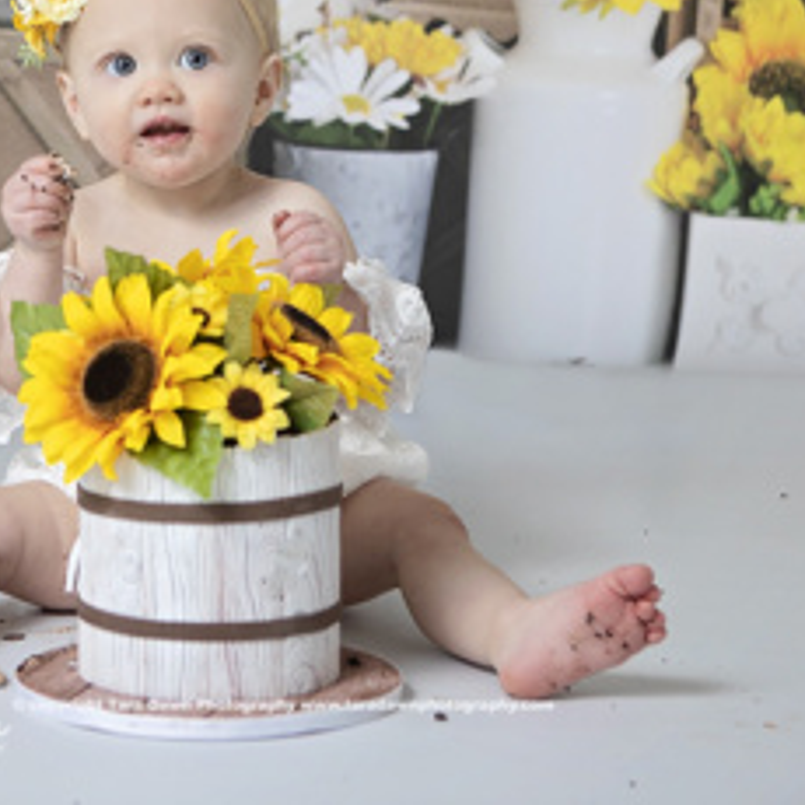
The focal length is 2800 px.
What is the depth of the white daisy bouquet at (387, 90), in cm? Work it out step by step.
Endpoints: (286, 66), (493, 81)
True size ≈ 26.2 cm
Size in pixels = √((493 - 286)² + (81 - 66)²) = 208 px
Distance = focal length · true size / size in pixels = 2800 · 26.2 / 208 = 352.7 cm
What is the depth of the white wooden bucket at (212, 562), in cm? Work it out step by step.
Endpoints: (231, 449), (231, 706)
True size ≈ 19.2 cm
Size in pixels = 706 - 449 = 257 px
Distance = focal length · true size / size in pixels = 2800 · 19.2 / 257 = 209.2 cm
